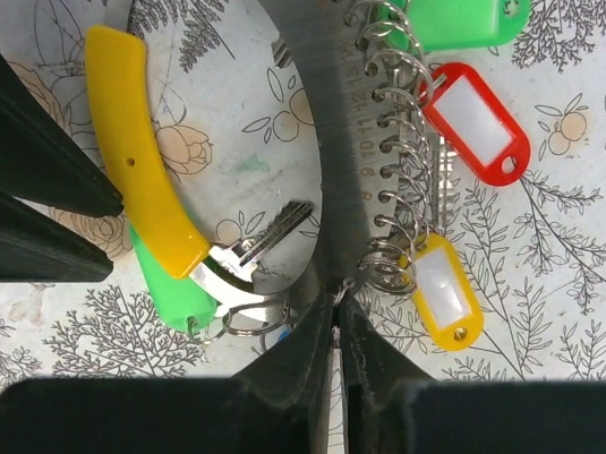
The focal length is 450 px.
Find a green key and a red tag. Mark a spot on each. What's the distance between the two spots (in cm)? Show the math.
Green key: pixel (459, 10), depth ~ 13.6 cm
Red tag: pixel (466, 112), depth ~ 14.7 cm
Difference in the image plane ~ 2.9 cm
Depth difference = 14.7 - 13.6 = 1.1 cm
Straight-line distance = sqrt(difference in the image plane**2 + depth difference**2) = sqrt(2.9**2 + 1.1**2) = 3.1 cm
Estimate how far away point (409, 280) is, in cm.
15.3
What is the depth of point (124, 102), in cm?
13.7
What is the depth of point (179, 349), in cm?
16.4
